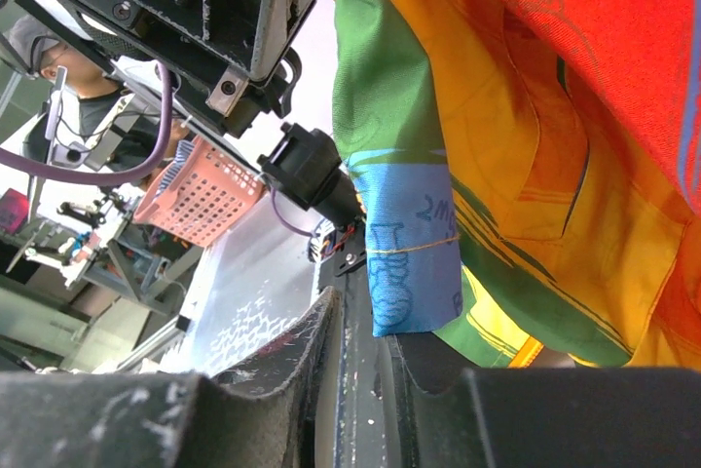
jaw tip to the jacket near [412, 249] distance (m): 0.045
